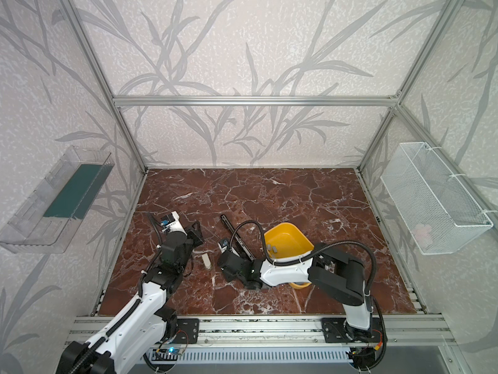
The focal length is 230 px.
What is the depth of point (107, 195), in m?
0.974
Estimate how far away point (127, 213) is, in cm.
111.1
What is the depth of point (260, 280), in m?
0.638
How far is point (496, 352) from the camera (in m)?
0.625
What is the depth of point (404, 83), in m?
0.918
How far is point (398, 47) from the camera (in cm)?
82.9
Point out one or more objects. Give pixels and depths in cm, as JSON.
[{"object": "white wire basket", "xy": [435, 221], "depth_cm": 78.2}]
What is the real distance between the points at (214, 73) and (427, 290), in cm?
115.3
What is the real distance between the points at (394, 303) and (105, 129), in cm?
129.5
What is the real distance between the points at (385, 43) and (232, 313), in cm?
109.9
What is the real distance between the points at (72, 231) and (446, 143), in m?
1.190
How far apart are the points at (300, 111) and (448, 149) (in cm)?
54.7
